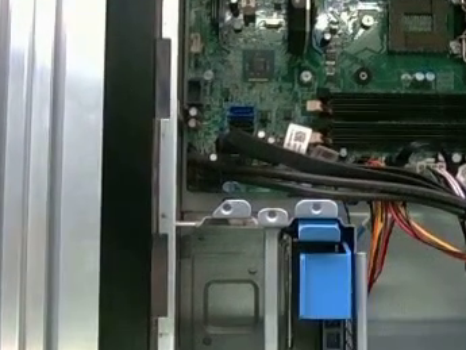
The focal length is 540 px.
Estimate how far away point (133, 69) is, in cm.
20.2
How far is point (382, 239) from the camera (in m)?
0.30
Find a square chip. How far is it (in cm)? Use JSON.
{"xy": [419, 26], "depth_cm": 36.6}
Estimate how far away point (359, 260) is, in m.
0.23
